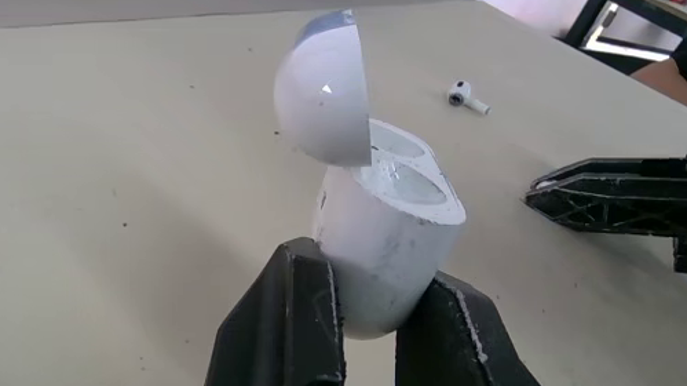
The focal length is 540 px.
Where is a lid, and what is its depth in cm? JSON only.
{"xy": [321, 95], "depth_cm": 7.0}
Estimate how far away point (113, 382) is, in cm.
13.6
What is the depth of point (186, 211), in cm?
19.0
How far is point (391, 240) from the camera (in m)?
0.07
